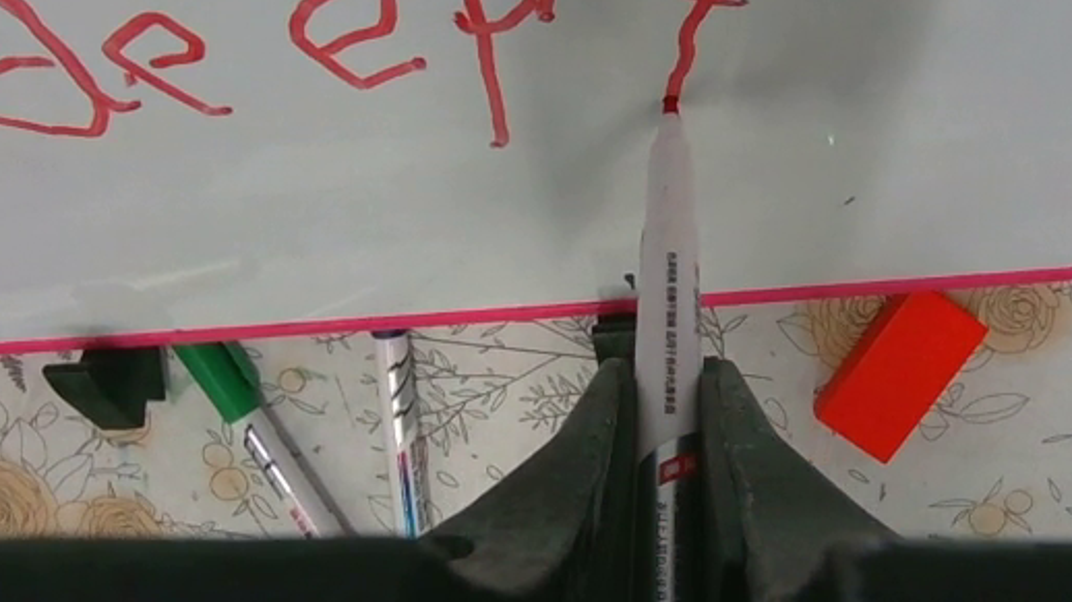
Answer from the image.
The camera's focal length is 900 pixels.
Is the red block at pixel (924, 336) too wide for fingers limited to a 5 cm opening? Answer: Nope
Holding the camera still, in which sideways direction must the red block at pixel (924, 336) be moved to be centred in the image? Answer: left
